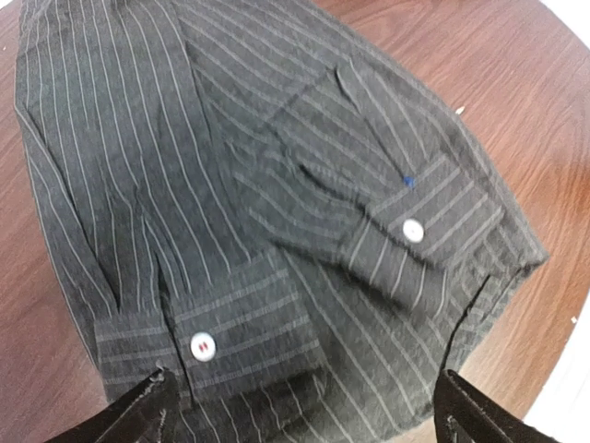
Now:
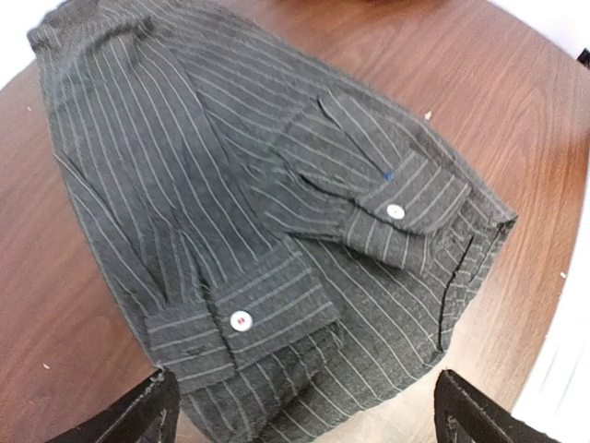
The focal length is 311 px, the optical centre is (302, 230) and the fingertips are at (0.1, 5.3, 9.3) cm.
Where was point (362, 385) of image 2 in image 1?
[340, 435]
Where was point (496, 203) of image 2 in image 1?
[530, 238]
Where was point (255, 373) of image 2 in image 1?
[216, 407]
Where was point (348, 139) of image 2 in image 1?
[367, 127]
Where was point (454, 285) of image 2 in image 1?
[464, 328]
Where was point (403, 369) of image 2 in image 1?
[389, 421]
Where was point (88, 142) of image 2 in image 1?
[54, 94]
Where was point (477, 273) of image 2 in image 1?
[489, 313]
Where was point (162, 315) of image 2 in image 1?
[112, 322]
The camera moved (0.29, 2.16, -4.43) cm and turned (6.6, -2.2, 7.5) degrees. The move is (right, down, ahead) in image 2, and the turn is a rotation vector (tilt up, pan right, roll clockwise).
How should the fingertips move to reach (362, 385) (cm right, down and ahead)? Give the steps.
Same point in image 1: (340, 435)
Lens distortion: too large to triangulate
Estimated depth ≈ 16.4 cm
Right of the camera ≈ 3.5 cm
Down from the camera ≈ 9.0 cm
Offset = (right, down, depth) - fingertips = (3.5, 9.0, 16.4) - (0.1, 5.3, 9.3) = (3.4, 3.7, 7.1) cm
Between the fingers? no
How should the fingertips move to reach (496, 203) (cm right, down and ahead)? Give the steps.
Same point in image 1: (530, 238)
Lens distortion: too large to triangulate
Estimated depth ≈ 19.6 cm
Right of the camera ≈ 14.1 cm
Down from the camera ≈ -2.0 cm
Offset = (right, down, depth) - fingertips = (14.1, -2.0, 19.6) - (0.1, 5.3, 9.3) = (14.0, -7.3, 10.3) cm
Between the fingers? no
